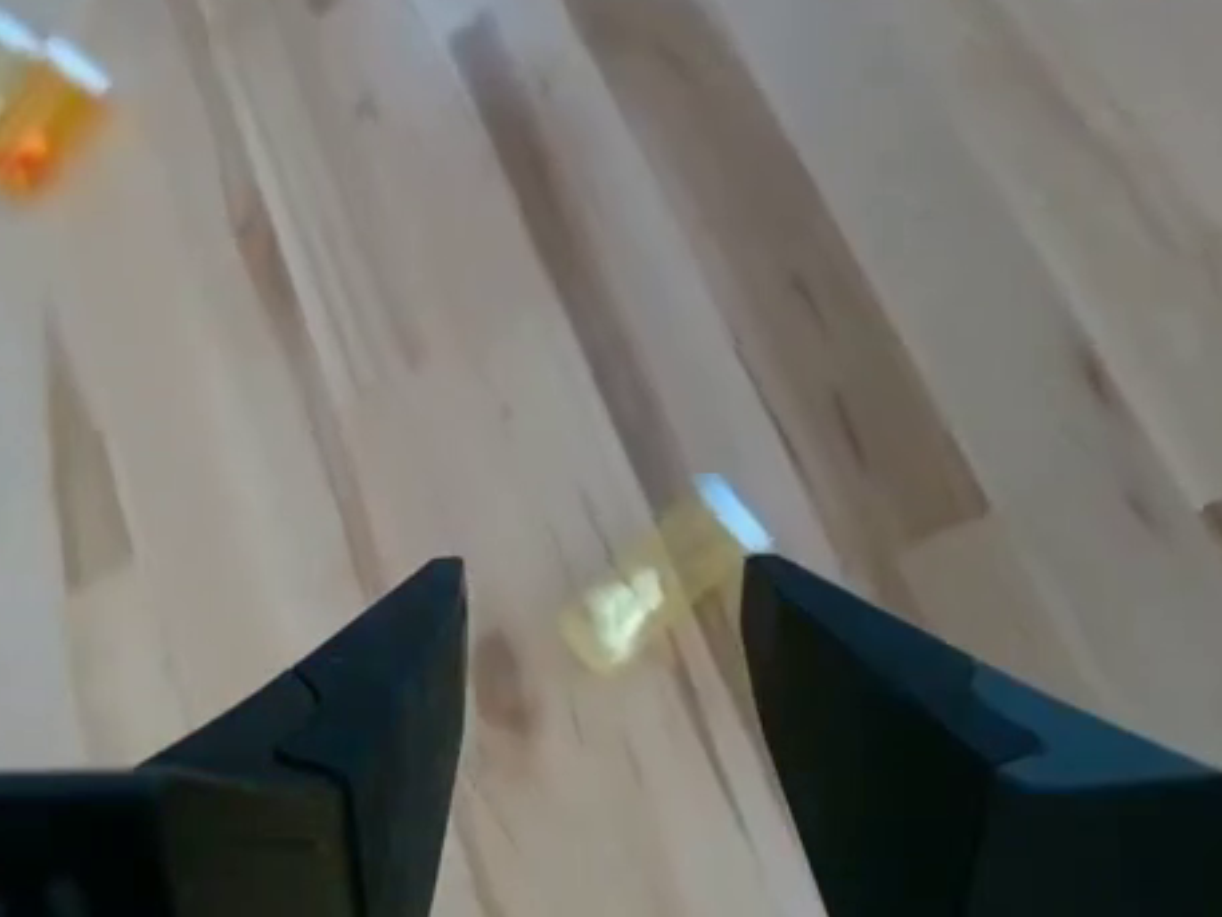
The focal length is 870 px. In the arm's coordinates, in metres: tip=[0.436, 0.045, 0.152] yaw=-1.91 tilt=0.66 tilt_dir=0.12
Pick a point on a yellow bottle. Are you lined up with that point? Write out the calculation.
Yellow bottle: at (651, 597)
Spot straight below the gripper: (745, 618)
Error right in the picture ≈ -0.026 m
Error up in the picture ≈ 0.007 m
Picture right, in the arm's axes = (cos(yaw), sin(yaw)) = (cos(-1.91), sin(-1.91)) = (-0.333, -0.943)
Picture up, in the arm's axes = (-sin(yaw), cos(yaw)) = (0.943, -0.333)
Move = error right · picture right + error up · picture up = -0.026 · (-0.333, -0.943) + 0.007 · (0.943, -0.333) = (0.015, 0.022) m
Target = tip + move = (0.436, 0.045) + (0.015, 0.022) = (0.451, 0.067) m
Distance to move = √(0.015² + 0.022²) = 0.027 m
Lined up (within 0.02 m)? 0.027 ≥ 0.02, so no
